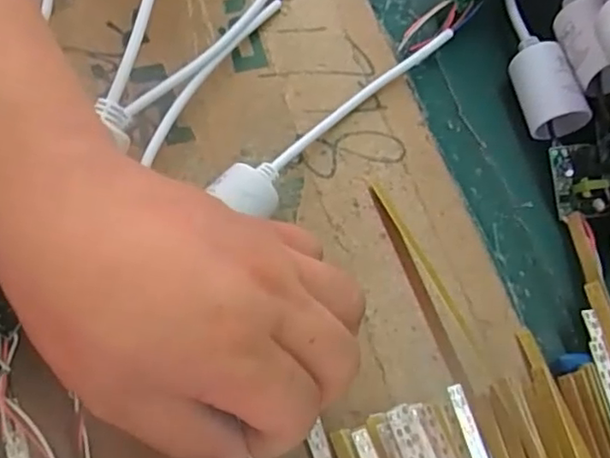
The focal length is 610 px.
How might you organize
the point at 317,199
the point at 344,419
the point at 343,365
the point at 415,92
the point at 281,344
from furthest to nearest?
the point at 415,92 → the point at 317,199 → the point at 344,419 → the point at 343,365 → the point at 281,344

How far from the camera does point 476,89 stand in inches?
13.01

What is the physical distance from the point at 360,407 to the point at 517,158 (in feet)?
0.497

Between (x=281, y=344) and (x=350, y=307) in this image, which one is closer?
(x=281, y=344)

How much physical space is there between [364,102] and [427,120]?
3.4cm

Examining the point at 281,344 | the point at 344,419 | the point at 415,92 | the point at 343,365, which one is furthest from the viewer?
the point at 415,92

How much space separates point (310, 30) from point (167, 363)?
0.726 ft

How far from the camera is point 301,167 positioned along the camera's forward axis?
30.1cm

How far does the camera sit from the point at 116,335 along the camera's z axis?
0.589 ft

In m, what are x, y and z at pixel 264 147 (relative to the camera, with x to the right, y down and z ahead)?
(-0.020, -0.041, 0.308)

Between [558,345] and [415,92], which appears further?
[415,92]

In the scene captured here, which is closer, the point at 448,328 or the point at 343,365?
the point at 343,365

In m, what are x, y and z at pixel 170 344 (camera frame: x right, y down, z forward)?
(-0.040, 0.034, 0.180)

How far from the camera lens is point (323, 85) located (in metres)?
0.325

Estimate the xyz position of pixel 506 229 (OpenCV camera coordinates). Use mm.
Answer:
(97, 0, 297)

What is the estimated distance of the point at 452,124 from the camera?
320 mm

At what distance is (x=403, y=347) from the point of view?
26.5 cm

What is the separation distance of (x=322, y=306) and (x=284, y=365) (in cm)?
2.6

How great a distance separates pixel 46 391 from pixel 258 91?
176 mm

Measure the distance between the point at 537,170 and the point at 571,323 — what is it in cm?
7.9

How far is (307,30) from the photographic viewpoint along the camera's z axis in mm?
340

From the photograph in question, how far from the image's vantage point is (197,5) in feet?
1.128

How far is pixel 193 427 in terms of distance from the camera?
20.8 cm
